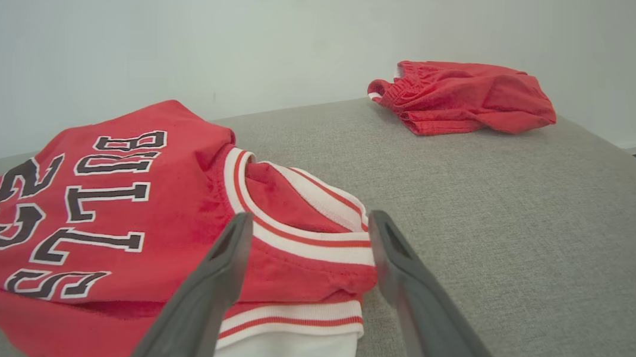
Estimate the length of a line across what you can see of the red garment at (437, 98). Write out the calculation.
Actual size ~ 19.0 cm
Endpoints: (369, 97), (549, 100)
Size in pixels = sqrt((549 - 369)**2 + (100 - 97)**2) = 180 px
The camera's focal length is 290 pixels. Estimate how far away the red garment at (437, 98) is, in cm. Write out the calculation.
Depth = focal length * actual size / size in pixels = 290 * 19.0 / 180 = 30.6 cm
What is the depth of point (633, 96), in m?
0.620
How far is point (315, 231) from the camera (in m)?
0.167
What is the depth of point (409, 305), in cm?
7.3
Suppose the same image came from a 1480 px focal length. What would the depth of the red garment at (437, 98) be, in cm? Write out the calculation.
Depth = focal length * actual size / size in pixels = 1480 * 19.0 / 180 = 156.2 cm
